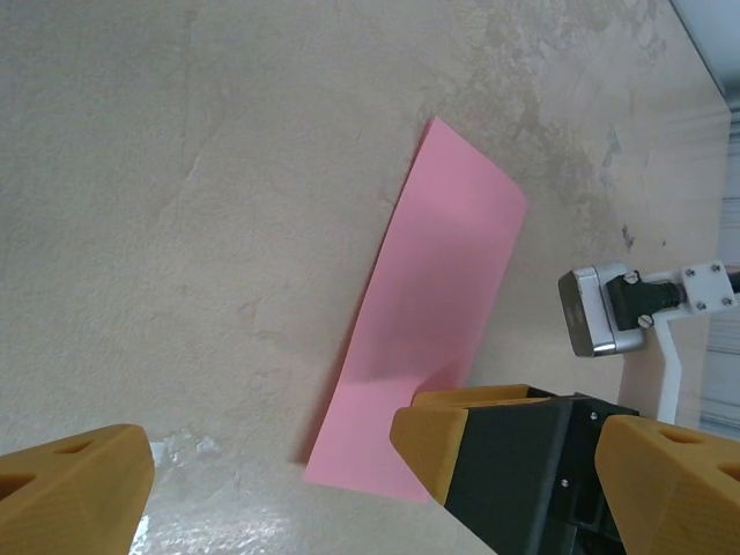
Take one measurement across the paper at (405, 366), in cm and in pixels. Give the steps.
Physical size ≈ 20.5 cm
Endpoints: (363, 490), (478, 153)
Size in the image = sqrt((478 - 363)^2 + (490 - 153)^2) = 356 px
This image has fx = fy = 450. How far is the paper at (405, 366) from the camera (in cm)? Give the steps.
Distance = focal length * physical size / size in the image = 450 * 20.5 / 356 = 25.9 cm
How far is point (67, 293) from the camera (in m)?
0.14
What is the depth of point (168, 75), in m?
0.16
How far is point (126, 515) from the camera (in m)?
0.09
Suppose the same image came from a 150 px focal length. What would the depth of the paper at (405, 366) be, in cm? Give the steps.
Distance = focal length * physical size / size in the image = 150 * 20.5 / 356 = 8.6 cm
